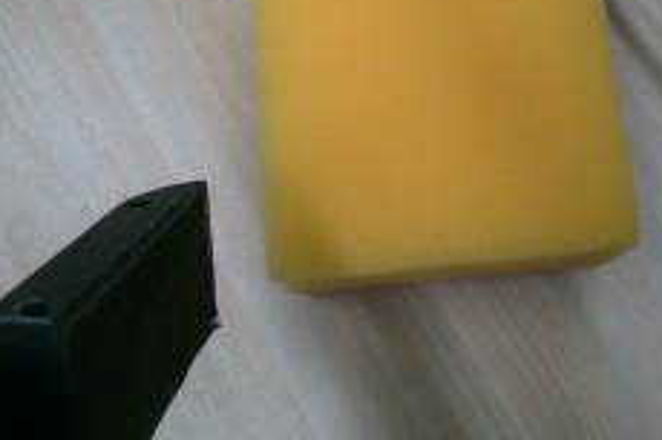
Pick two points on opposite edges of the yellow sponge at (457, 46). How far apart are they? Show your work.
Actual size ≈ 6.9 cm
Opposite edges: (256, 57), (607, 38)
Size in pixels = √((607 − 256)² + (57 − 38)²) = 352 px
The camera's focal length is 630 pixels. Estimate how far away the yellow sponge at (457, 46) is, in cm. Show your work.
Depth = focal length × actual size / size in pixels = 630 × 6.9 / 352 = 12.3 cm
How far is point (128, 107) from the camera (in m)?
0.150
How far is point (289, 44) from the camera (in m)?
0.122
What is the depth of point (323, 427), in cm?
13.6
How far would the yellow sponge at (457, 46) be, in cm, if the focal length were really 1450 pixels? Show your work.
Depth = focal length × actual size / size in pixels = 1450 × 6.9 / 352 = 28.4 cm
